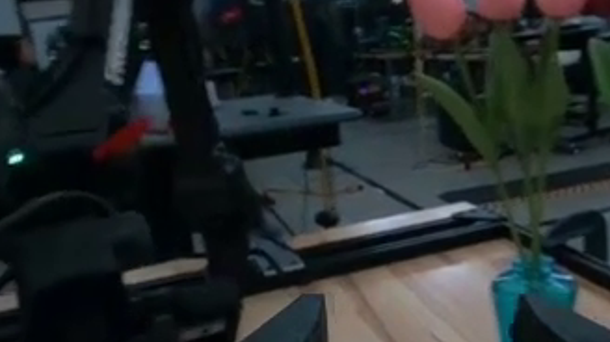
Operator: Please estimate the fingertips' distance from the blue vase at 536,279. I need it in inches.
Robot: Around 15.8 in to the blue vase at 536,279.
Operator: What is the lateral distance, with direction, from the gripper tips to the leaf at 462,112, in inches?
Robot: Estimate: 2.1 in to the right.
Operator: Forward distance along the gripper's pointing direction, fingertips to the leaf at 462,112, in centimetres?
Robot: 32.8 cm in the pointing direction.
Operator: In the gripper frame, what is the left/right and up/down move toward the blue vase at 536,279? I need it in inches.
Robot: Go 4.9 in to the right and 6.5 in down.
